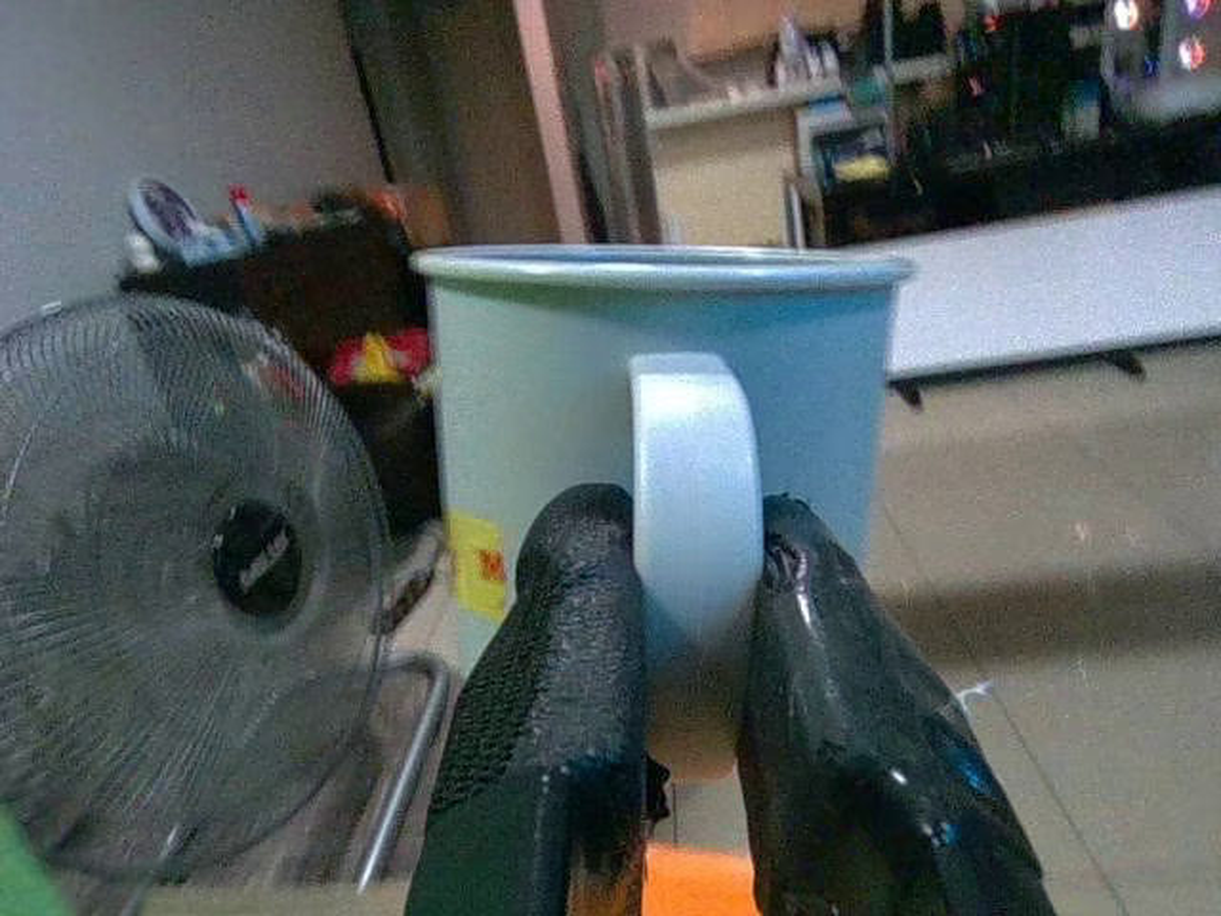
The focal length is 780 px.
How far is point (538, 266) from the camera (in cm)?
10.7
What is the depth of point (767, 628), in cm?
7.2
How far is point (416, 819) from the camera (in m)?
0.726
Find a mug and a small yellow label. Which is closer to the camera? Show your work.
Mug: pixel (706, 380), depth ~ 8.7 cm
Small yellow label: pixel (477, 544), depth ~ 13.4 cm
Depths: 8.7 < 13.4
Closer to the camera: mug
